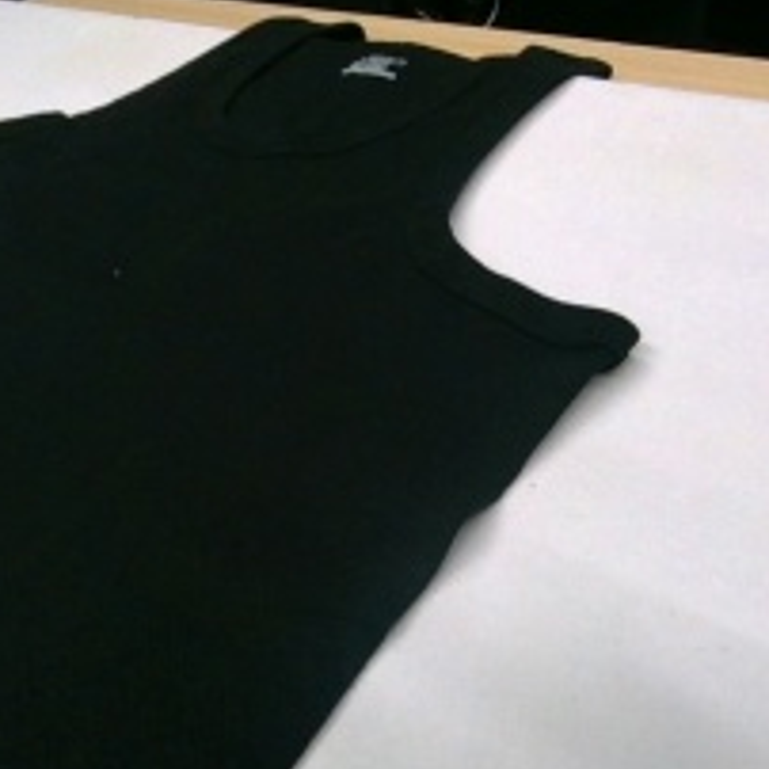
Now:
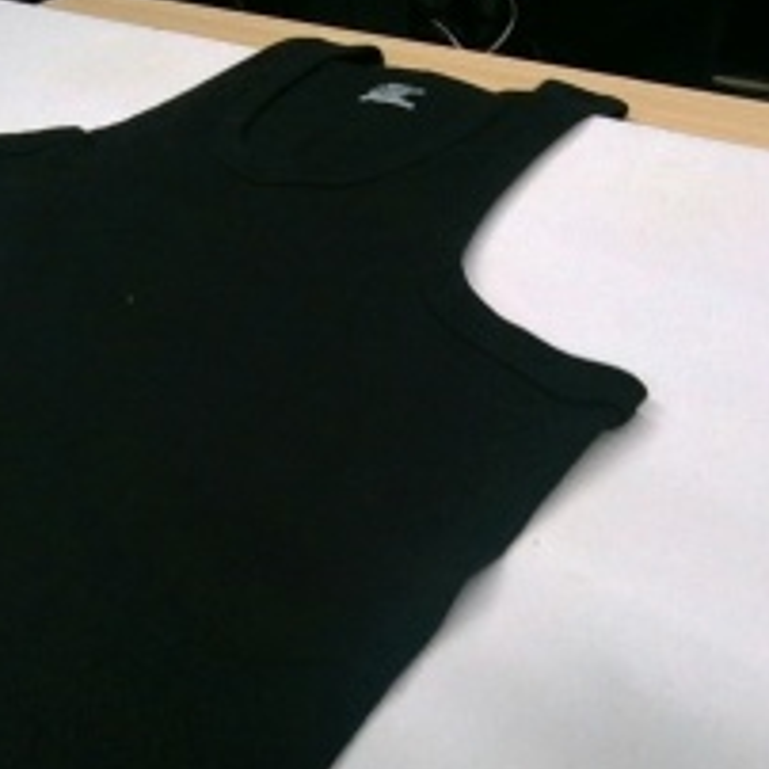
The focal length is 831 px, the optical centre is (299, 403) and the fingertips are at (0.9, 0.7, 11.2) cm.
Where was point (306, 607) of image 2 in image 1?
[301, 560]
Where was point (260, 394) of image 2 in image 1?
[250, 357]
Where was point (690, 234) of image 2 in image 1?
[678, 181]
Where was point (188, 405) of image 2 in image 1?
[178, 372]
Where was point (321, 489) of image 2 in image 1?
[314, 444]
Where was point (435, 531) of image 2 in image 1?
[430, 478]
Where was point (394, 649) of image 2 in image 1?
[391, 594]
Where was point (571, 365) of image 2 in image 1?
[561, 312]
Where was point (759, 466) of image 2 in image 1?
[755, 400]
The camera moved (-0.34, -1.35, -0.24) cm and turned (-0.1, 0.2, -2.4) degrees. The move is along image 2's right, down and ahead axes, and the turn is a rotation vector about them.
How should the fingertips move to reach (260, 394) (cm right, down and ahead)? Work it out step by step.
In image 1: (250, 357)
Lens distortion: small
Corrected for the turn = (250, 357) rotated by (0.1, -0.2, 2.4) degrees = (249, 353)
Disparity in y = 353 - 394 = -41 px
Pixels from centre = 353 - 403 = -50 px
Depth = (focal length * move down - pixels from centre * move ahead) / disparity = (831 * (-1.35) - (-50) * (-0.24)) / (-41) = (-1121.85 - 12) / (-41) = -1133.85 / (-41) = 27.7 cm
Right of the camera = (x - centre x) * depth / focal length = (260 - 299) * 27.7 / 831 = -1.3 cm
Down from the camera = (y - centre y) * depth / focal length = (394 - 403) * 27.7 / 831 = -0.3 cm
Offset = (right, down, depth) - fingertips = (-1.3, -0.3, 27.7) - (0.9, 0.7, 11.2) = (-2.2, -1.0, 16.5) cm
Between the fingers? no
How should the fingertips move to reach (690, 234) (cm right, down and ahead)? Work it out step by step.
In image 1: (678, 181)
Lens distortion: small
Corrected for the turn = (678, 181) rotated by (0.1, -0.2, 2.4) degrees = (684, 196)
Disparity in y = 196 - 234 = -38 px
Pixels from centre = 196 - 403 = -207 px
Depth = (focal length * move down - pixels from centre * move ahead) / disparity = (831 * (-1.35) - (-207) * (-0.24)) / (-38) = (-1121.85 - 49.68) / (-38) = -1171.53 / (-38) = 30.8 cm
Right of the camera = (x - centre x) * depth / focal length = (690 - 299) * 30.8 / 831 = 14.5 cm
Down from the camera = (y - centre y) * depth / focal length = (234 - 403) * 30.8 / 831 = -6.3 cm
Offset = (right, down, depth) - fingertips = (14.5, -6.3, 30.8) - (0.9, 0.7, 11.2) = (13.6, -7.0, 19.6) cm
Between the fingers? no
